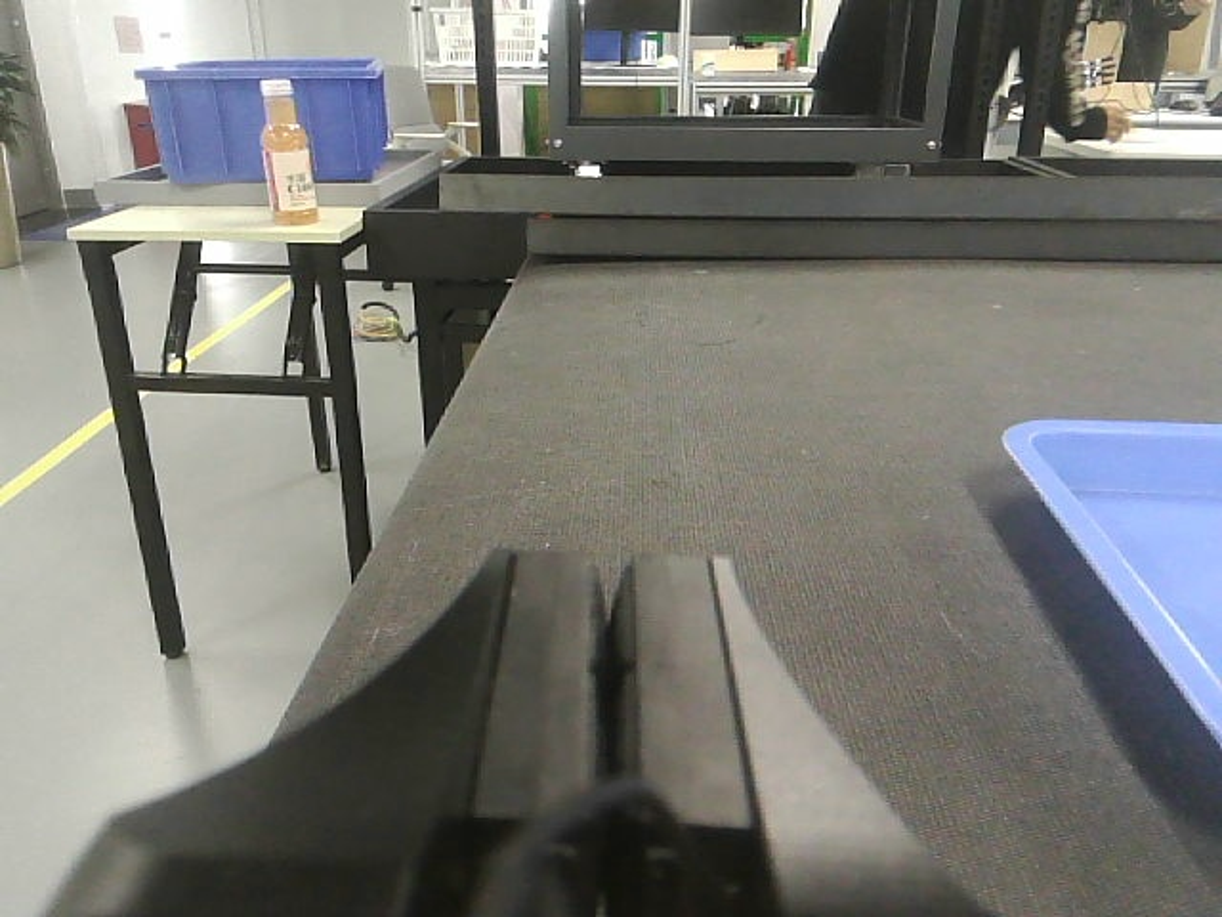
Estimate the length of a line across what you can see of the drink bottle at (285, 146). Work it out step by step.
True size ≈ 16.7 cm
Edges: (276, 82), (296, 224)
Apparent size = √((296 − 276)² + (224 − 82)²) = 143 px
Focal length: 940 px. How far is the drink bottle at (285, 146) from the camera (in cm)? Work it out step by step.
Distance from the camera = focal length × true size ÷ apparent size = 940 × 16.7 ÷ 143 = 109.8 cm
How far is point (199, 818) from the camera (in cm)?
6.1
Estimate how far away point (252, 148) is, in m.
1.284
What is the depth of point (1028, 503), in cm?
47.1
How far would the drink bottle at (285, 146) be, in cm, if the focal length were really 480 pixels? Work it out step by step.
Distance from the camera = focal length × true size ÷ apparent size = 480 × 16.7 ÷ 143 = 56.1 cm
